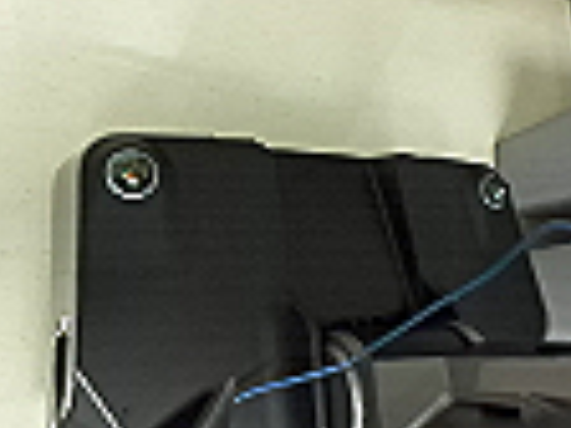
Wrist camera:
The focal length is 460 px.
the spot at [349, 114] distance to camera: 101 cm
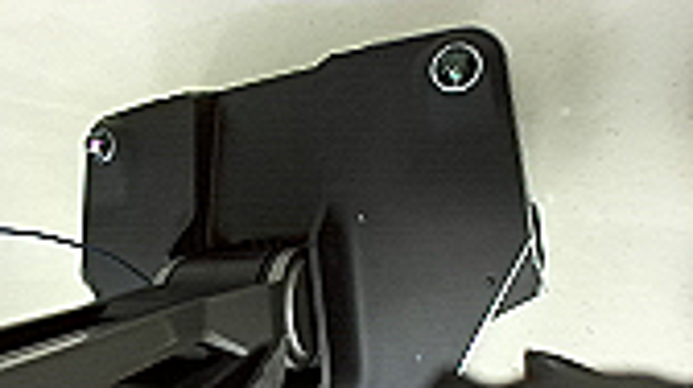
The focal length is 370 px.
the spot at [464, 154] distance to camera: 41 cm
